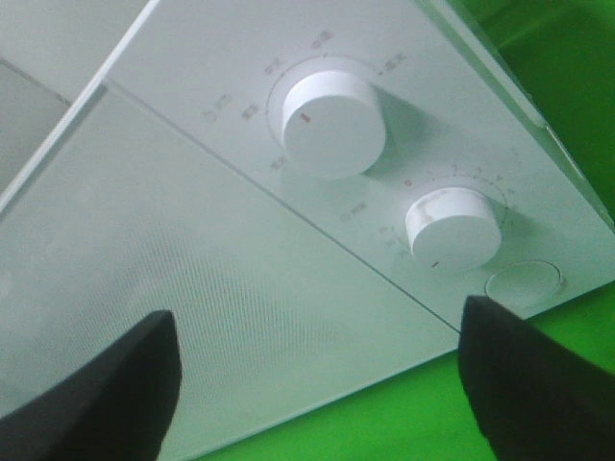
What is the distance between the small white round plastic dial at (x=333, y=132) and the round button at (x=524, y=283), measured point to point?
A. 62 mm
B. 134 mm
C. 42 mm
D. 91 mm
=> B
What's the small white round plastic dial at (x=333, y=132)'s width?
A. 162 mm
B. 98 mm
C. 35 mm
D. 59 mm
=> C
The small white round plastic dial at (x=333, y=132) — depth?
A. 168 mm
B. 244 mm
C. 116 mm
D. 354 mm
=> A
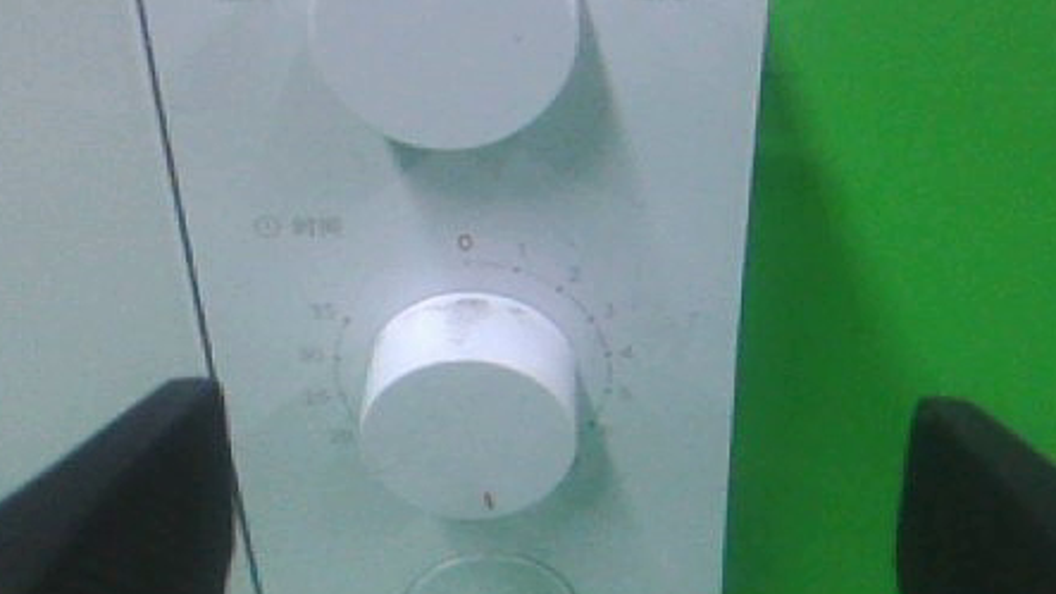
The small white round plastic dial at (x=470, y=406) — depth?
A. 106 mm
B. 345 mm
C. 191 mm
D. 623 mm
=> C
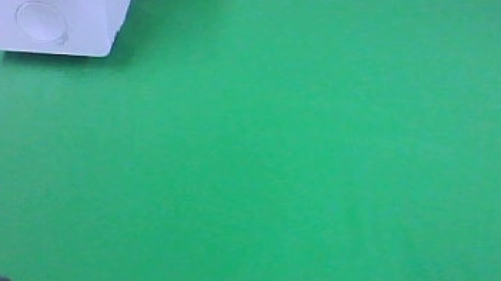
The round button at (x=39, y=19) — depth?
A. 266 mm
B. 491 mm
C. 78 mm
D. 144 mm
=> B
